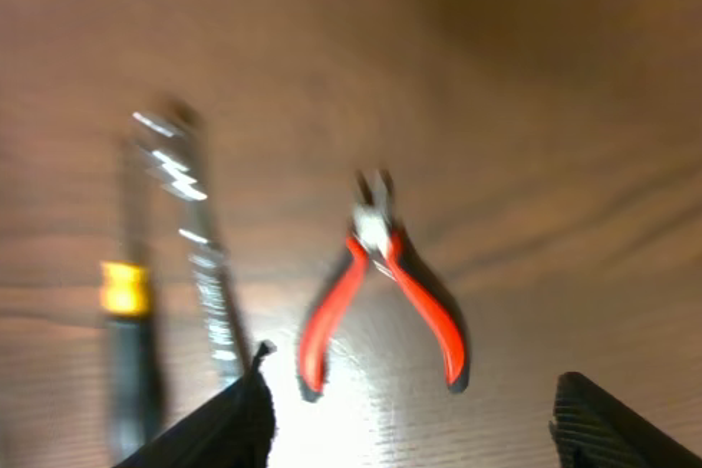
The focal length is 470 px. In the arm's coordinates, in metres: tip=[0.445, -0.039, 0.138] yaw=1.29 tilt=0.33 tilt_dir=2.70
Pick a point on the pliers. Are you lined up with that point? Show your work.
Pliers: pixel (378, 244)
Going straight down, the gripper lands at: (395, 281)
Offset right in the picture: about -0.009 m
Offset up in the picture: about 0.019 m
Picture right, in the arm's axes = (cos(yaw), sin(yaw)) = (cos(1.29), sin(1.29)) = (0.277, 0.961)
Picture up, in the arm's axes = (-sin(yaw), cos(yaw)) = (-0.961, 0.277)
Move = offset right * picture right + offset up * picture up = -0.009 * (0.277, 0.961) + 0.019 * (-0.961, 0.277) = (-0.021, -0.003) m
New position = tip + move = (0.445, -0.039) + (-0.021, -0.003) = (0.424, -0.042) m
Distance to move = sqrt((-0.021)^2 + (-0.003)^2) = 0.021 m
Lined up (within 0.02 m)? 0.021 >= 0.02, so no
